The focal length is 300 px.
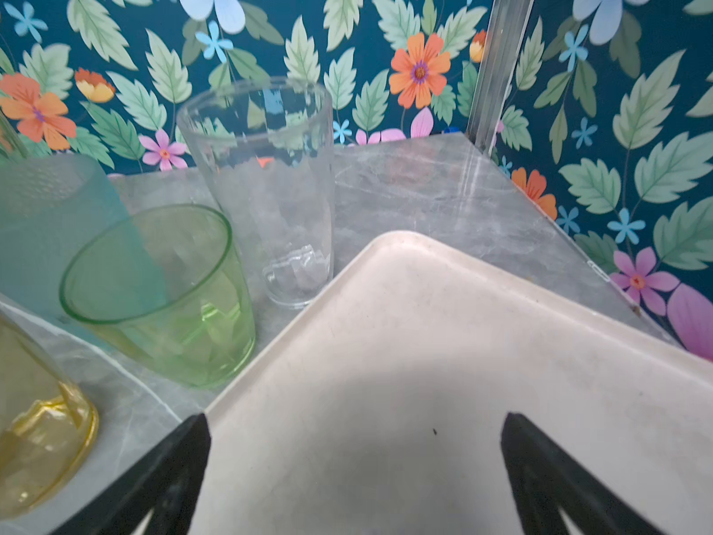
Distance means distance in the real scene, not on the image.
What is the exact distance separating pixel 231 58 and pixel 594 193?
44.7 centimetres

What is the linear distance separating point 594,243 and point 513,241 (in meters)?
0.125

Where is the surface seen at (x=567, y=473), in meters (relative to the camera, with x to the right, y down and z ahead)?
(0.049, 0.045, 0.072)

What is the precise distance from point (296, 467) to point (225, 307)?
94mm

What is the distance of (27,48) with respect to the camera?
32.6cm

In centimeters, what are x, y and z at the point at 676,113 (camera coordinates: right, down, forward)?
(25.7, -11.7, 24.1)

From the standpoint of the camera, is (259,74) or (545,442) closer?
(545,442)

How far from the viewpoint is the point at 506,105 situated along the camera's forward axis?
43.5cm

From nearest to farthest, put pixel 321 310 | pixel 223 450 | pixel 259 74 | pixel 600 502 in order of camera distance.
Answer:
pixel 600 502 < pixel 223 450 < pixel 321 310 < pixel 259 74

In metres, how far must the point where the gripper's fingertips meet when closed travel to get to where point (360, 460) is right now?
0.096

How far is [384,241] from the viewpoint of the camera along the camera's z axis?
281 millimetres

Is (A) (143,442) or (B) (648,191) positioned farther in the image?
(B) (648,191)

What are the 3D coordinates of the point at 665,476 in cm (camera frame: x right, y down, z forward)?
(16.3, 10.4, 16.5)

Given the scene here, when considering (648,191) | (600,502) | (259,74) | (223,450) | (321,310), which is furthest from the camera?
(259,74)

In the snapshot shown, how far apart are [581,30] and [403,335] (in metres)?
0.349

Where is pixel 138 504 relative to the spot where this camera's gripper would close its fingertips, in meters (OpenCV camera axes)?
(-0.045, 0.001, -0.030)

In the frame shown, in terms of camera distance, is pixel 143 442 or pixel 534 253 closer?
pixel 143 442

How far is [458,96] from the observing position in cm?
44.7

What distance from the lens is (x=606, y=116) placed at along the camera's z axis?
0.974 ft

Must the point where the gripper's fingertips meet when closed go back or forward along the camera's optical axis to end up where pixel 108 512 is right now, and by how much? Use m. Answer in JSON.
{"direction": "back", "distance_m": 0.037}

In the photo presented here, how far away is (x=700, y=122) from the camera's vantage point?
22.8cm

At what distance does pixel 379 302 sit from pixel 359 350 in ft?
0.143

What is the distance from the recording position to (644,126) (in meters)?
0.266

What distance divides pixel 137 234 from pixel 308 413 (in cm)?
15.1

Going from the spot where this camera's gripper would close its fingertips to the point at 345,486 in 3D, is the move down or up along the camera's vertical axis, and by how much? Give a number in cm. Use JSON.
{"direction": "down", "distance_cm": 6.3}

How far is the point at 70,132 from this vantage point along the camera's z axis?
385 millimetres

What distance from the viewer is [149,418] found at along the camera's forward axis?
0.635ft
